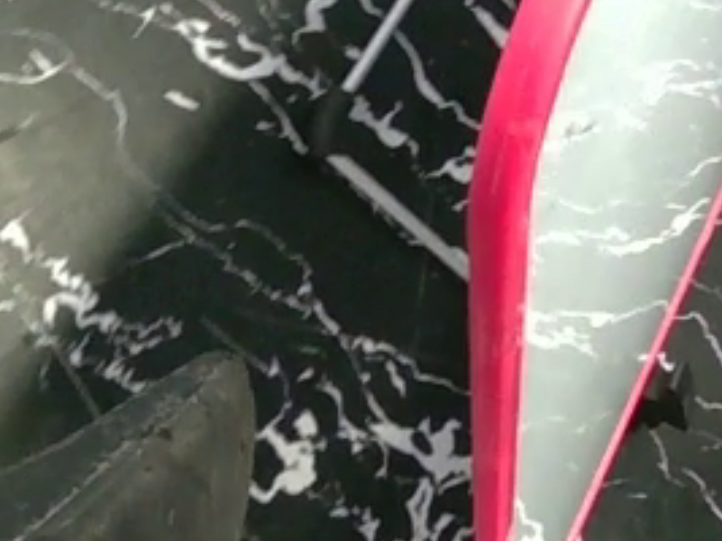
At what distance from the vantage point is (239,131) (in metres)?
0.378

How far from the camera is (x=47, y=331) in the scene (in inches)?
13.28

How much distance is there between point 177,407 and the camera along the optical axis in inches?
4.70

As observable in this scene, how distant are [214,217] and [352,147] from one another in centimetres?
5.7

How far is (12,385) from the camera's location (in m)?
0.330

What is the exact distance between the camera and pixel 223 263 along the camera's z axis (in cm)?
36.6

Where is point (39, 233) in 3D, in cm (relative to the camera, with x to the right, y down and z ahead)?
(-8.8, -1.1, 34.2)

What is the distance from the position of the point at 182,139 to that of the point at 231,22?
4.5cm

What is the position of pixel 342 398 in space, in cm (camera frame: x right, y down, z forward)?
(-0.5, 4.0, 37.5)

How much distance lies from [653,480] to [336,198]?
159 mm

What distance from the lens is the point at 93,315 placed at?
1.130 feet

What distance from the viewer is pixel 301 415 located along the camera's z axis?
14.49 inches

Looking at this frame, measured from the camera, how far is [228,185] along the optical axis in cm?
37.2

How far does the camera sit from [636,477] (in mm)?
424

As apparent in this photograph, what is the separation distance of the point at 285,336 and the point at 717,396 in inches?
7.32

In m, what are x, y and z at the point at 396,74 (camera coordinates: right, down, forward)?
(0.014, -0.069, 0.411)
